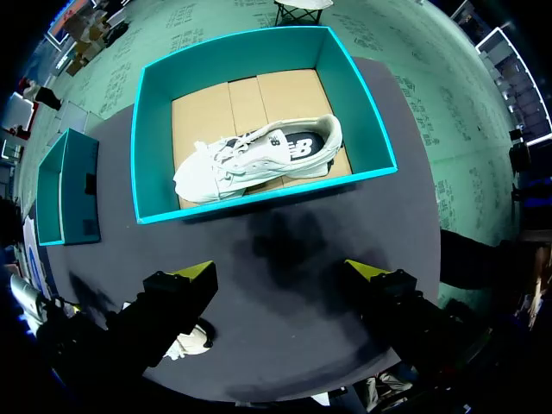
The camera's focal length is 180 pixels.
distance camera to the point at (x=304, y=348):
32.0 cm
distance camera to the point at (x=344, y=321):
32.9 cm
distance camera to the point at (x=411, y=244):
34.8 cm
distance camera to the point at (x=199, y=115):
33.8 cm
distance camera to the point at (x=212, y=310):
32.1 cm
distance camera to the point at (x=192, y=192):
27.5 cm
